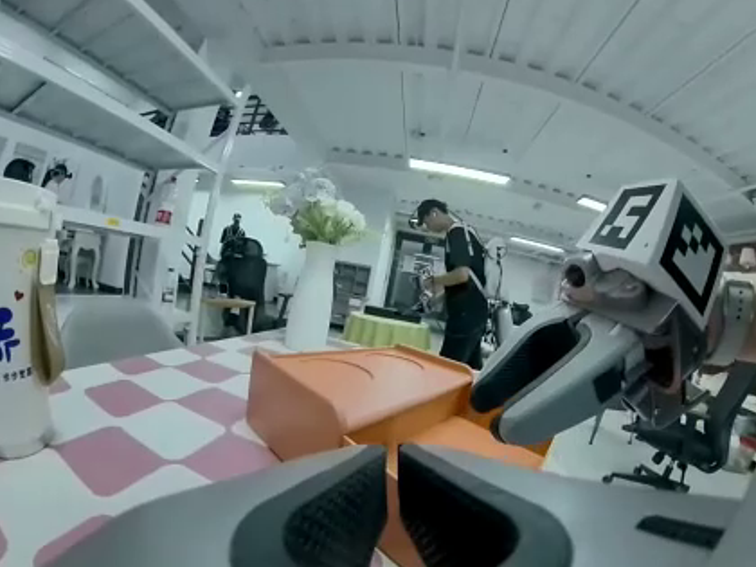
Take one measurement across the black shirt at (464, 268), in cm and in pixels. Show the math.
True size ≈ 65.3 cm
Edges: (463, 225), (467, 324)
Size in pixels = √((467 - 463)² + (324 - 225)²) = 99 px
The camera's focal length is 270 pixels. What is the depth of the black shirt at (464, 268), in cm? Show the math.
Depth = focal length · true size / size in pixels = 270 · 65.3 / 99 = 178.1 cm
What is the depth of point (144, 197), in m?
1.339
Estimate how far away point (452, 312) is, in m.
1.776
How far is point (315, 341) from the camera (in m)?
0.580
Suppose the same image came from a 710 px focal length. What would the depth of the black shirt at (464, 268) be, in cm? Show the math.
Depth = focal length · true size / size in pixels = 710 · 65.3 / 99 = 468.3 cm
